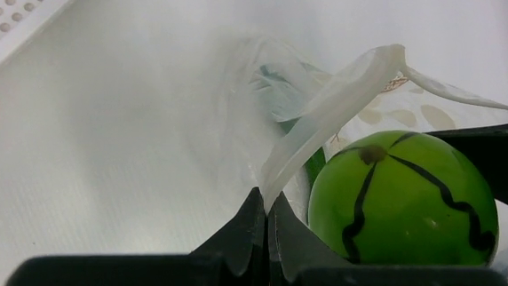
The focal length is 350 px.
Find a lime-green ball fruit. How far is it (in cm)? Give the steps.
Location: (399, 199)
Edge pixels: (311, 196), (493, 198)
Apparent span = sqrt((493 - 311)^2 + (198 - 196)^2) = 182 px
Physical span ≈ 7.4 cm
Depth = focal length * physical span / apparent span = 350 * 7.4 / 182 = 14.2 cm
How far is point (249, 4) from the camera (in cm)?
34.6
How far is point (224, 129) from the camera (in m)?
0.335
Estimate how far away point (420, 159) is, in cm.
13.9
